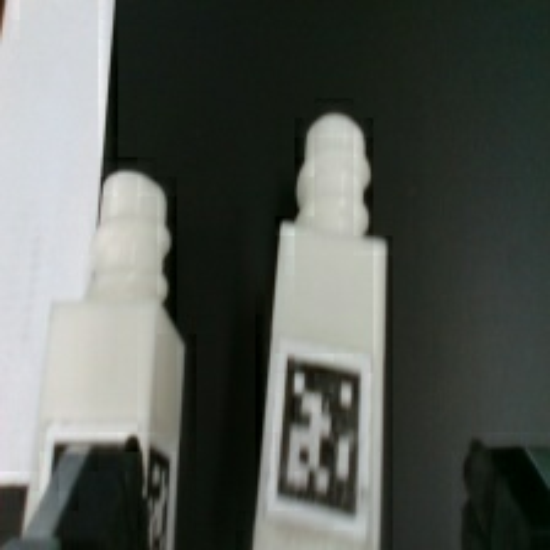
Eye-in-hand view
Prompt: From the viewpoint of this shot, is the surface at (168, 82) under 25cm away? (Y/N)
Response: Y

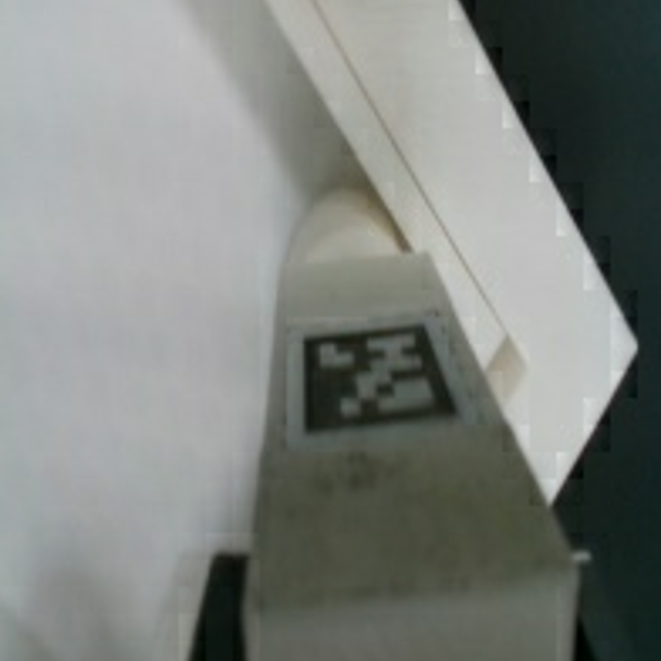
Prompt: From the viewpoint of this shot, is the surface at (45, 126) under 20cm away? (Y/N)
Response: Y

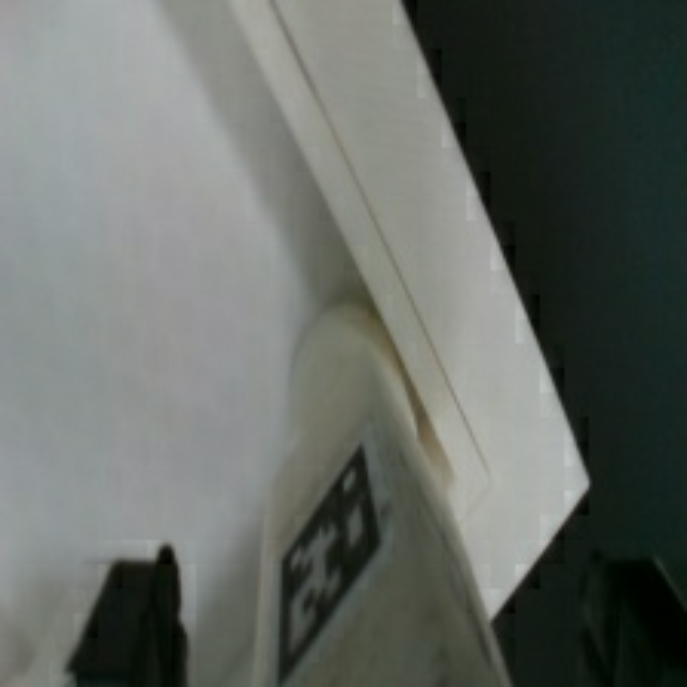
Prompt: From the viewpoint of this shot, is the surface at (139, 504) under 30cm away? (Y/N)
Response: Y

